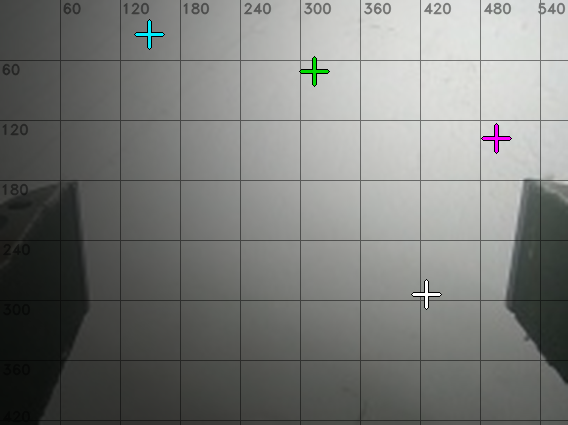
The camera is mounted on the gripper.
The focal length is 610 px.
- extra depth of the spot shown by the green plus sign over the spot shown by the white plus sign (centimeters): 4.6
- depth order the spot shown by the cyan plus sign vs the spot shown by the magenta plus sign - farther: spot shown by the cyan plus sign
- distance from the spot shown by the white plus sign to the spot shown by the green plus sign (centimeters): 8.3
